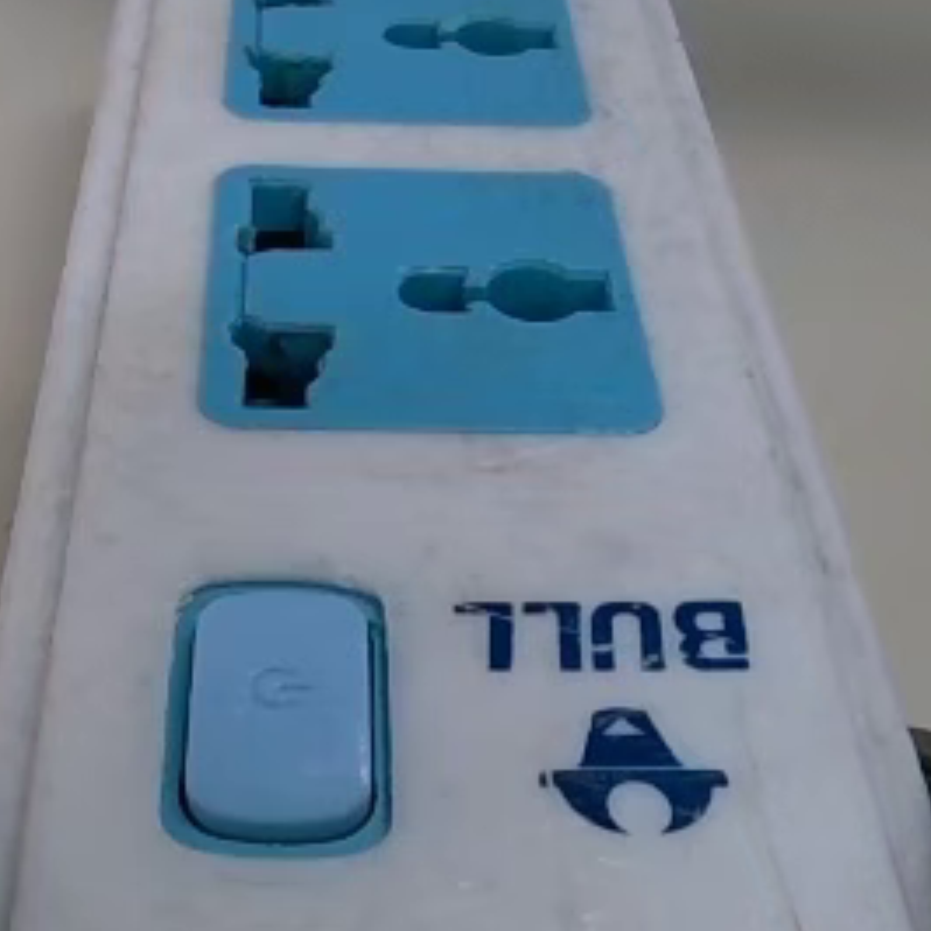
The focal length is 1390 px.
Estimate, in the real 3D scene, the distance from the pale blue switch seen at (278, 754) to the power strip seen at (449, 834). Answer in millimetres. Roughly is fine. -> 11 mm
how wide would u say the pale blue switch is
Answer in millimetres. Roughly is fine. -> 11 mm
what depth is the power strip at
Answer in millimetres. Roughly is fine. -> 76 mm
